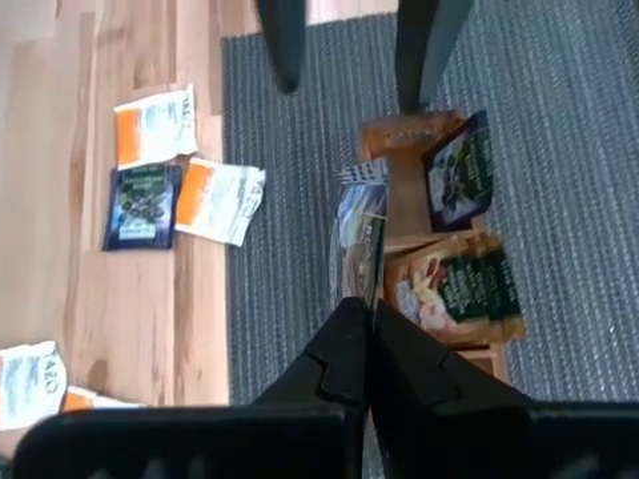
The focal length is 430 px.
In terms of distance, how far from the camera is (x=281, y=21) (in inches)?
4.04

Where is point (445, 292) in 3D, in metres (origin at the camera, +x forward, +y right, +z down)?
(0.278, 0.082, 0.034)

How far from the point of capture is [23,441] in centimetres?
3.5

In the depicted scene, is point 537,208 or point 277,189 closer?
point 537,208

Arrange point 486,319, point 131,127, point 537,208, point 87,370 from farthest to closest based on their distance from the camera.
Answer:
point 131,127, point 87,370, point 537,208, point 486,319

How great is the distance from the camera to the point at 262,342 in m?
0.335

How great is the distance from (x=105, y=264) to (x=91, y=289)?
0.024 metres

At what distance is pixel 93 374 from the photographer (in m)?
0.350

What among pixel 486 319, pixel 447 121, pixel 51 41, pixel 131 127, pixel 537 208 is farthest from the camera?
pixel 51 41

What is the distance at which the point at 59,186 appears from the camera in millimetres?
396

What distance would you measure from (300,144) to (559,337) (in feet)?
0.819

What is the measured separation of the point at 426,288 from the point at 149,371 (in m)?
0.227

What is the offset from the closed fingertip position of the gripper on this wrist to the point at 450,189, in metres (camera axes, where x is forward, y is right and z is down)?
(0.187, 0.078, -0.053)

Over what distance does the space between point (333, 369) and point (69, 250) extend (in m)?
0.383

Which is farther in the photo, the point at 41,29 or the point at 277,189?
the point at 41,29

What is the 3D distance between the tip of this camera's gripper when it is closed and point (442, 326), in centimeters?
18.8

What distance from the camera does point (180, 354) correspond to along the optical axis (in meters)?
0.343

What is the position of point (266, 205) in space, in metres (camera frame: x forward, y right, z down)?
(0.361, -0.044, -0.028)

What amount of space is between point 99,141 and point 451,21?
37.6 centimetres

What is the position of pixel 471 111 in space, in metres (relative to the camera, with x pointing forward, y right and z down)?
(0.350, 0.125, -0.105)

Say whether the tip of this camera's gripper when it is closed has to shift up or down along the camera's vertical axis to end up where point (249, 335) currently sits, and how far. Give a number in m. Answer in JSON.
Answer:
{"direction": "down", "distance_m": 0.057}

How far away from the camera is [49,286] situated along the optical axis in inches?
14.73

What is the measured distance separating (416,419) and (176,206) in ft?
1.115

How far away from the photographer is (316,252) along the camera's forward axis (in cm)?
34.5

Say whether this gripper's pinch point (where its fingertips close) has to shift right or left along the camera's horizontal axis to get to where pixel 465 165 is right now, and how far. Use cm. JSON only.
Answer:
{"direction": "right", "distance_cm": 8.3}

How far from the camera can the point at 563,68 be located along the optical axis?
34.6cm

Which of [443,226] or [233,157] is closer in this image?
[443,226]
